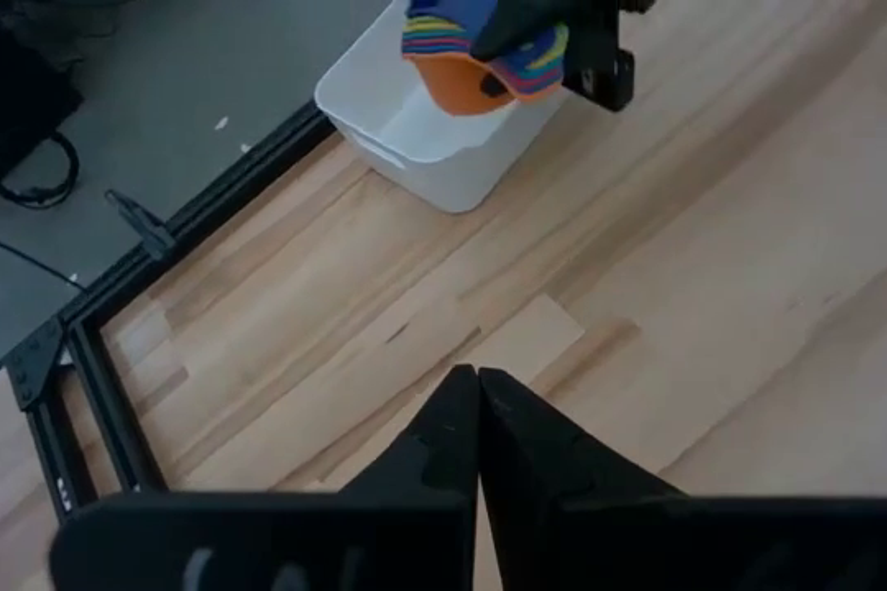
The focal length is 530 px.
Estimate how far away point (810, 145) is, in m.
0.36
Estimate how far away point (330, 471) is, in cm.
36.7
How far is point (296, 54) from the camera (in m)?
1.82
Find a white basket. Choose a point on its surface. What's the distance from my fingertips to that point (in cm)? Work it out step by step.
Where the fingertips would meet: at (482, 392), depth ~ 11.0 cm
White basket: at (455, 153), depth ~ 35.5 cm
Forward = object depth - fingertip depth = 35.5 - 11.0 = 24.5 cm
Right of the fingertips ~ 0.5 cm
Down from the fingertips ~ -11.7 cm
Straight-line distance = sqrt(forward**2 + right**2 + down**2) = sqrt(24.5**2 + 0.5**2 + (-11.7)**2) = 27.2 cm
